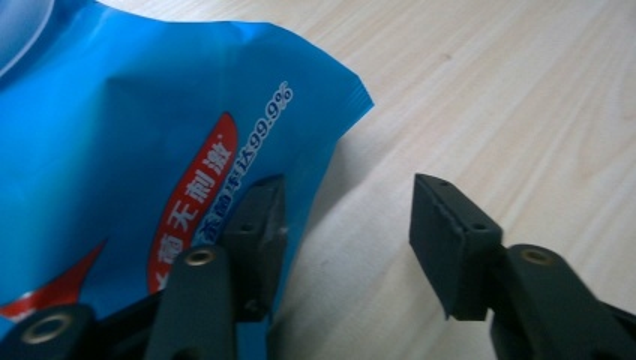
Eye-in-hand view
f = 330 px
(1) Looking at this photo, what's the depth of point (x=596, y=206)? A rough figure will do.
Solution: 13 centimeters.
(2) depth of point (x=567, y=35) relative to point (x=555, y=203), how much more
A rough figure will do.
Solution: 4 centimeters.
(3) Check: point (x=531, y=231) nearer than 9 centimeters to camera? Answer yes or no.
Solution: No.
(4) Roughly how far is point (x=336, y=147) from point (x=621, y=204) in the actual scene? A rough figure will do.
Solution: 11 centimeters.
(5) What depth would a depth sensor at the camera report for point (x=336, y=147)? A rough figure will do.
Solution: 15 centimeters.
